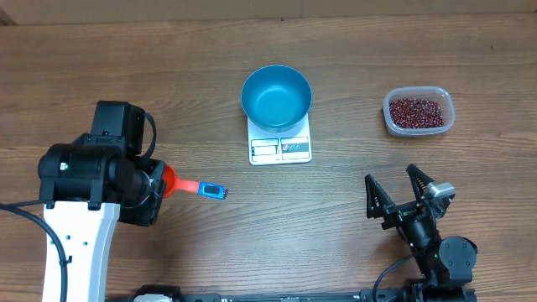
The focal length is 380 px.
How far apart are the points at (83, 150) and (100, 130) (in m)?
0.07
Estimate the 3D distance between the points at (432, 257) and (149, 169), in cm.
46.8
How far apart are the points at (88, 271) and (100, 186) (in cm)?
8.6
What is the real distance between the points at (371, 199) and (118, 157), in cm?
47.9
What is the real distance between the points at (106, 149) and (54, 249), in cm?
11.2
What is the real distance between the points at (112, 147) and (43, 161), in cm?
7.7
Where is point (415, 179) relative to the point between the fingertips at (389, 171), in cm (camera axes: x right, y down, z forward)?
5.6, 1.6, 1.3
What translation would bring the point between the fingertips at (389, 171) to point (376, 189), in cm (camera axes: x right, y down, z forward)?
-3.9, 3.0, -4.5
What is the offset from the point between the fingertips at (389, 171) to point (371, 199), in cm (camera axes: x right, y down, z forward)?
-4.2, 5.1, -2.1
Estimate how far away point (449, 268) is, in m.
0.58
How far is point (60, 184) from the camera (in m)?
0.40
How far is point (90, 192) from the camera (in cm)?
39.4
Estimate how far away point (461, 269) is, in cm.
57.9
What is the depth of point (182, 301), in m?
0.71
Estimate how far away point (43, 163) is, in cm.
41.2
